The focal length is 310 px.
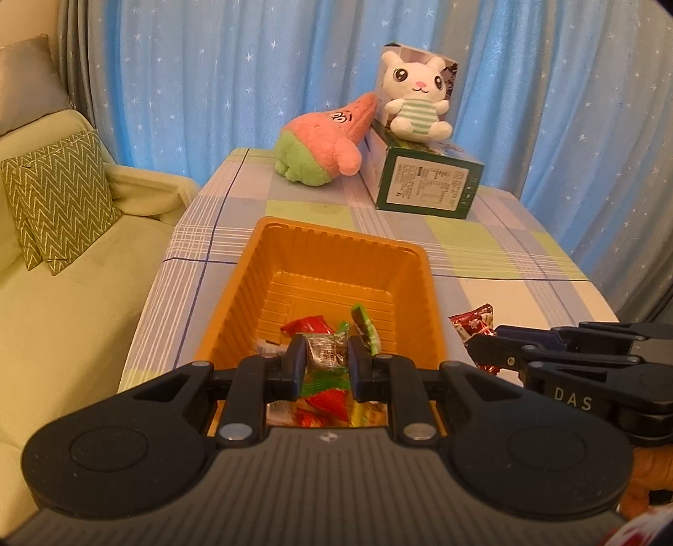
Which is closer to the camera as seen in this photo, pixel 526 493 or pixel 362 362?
pixel 526 493

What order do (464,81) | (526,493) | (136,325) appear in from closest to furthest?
(526,493), (464,81), (136,325)

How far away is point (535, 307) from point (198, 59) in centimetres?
112.2

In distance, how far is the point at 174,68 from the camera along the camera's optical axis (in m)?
0.828

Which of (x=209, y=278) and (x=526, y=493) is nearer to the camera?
(x=526, y=493)

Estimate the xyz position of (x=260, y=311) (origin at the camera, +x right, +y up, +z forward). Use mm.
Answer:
(-77, -52, 345)

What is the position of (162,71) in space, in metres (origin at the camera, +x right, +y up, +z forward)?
(-0.586, 0.686, 0.836)

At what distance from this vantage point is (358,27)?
0.662 metres

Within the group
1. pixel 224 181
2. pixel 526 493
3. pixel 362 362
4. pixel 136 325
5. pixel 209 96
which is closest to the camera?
pixel 526 493

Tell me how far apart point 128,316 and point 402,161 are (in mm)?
754

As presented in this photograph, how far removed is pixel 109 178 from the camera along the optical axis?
0.943 meters

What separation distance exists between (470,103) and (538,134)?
0.749ft

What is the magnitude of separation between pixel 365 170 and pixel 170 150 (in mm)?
838

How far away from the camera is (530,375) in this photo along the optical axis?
121 millimetres

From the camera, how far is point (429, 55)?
50.0cm

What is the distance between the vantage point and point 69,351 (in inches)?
22.10

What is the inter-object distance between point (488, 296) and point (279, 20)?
83.8 centimetres

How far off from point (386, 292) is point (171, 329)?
27.0 cm

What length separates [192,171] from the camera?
1094 millimetres

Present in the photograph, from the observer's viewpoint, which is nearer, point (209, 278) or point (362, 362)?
point (362, 362)

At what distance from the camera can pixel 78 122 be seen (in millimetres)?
809

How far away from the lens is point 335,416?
0.249 metres

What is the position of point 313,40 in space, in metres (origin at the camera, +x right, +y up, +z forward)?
(-0.043, 0.633, 0.720)
